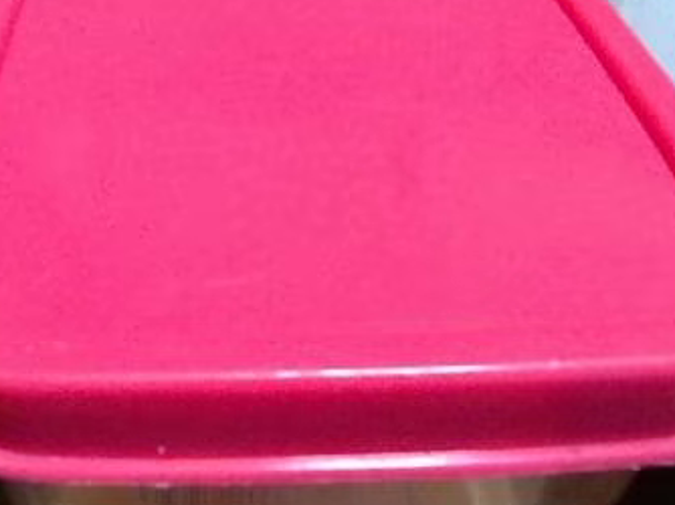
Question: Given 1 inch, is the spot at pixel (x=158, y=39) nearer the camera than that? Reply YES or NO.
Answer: NO.

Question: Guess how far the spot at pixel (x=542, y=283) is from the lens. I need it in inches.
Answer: Approximately 2.4 inches.

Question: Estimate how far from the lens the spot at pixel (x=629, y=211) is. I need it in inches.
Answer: Approximately 2.6 inches.

